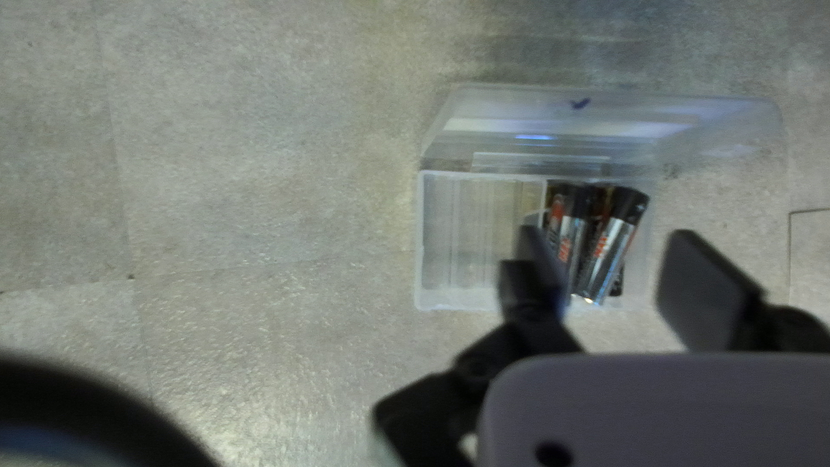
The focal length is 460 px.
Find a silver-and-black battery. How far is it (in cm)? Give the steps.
Pixel: (629, 201)
Opposite edges: (596, 239), (626, 251)
Apparent size = sqrt((626 - 596)**2 + (251 - 239)**2) = 32 px
True size ~ 1.3 cm
Distance from the camera = focal length * true size / apparent size = 460 * 1.3 / 32 = 18.7 cm
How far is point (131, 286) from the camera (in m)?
0.193
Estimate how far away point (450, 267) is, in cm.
20.8
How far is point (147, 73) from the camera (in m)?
0.186
